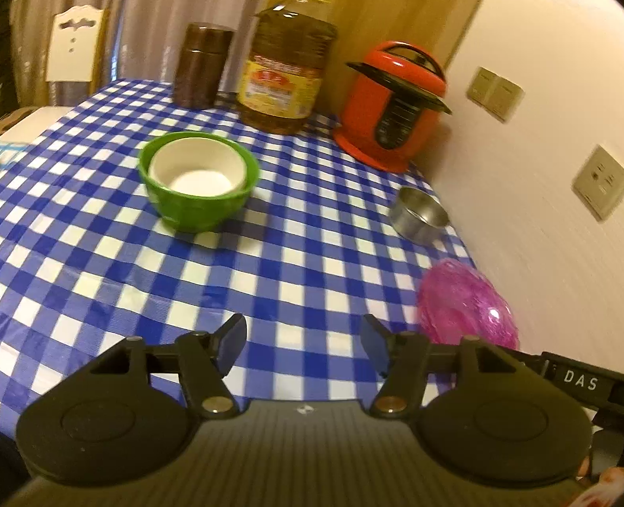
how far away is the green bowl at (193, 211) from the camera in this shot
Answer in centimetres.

about 29.2 cm

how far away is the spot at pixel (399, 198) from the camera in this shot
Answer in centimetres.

about 47.6 cm

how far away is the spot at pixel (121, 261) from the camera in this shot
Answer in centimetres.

about 27.2 cm

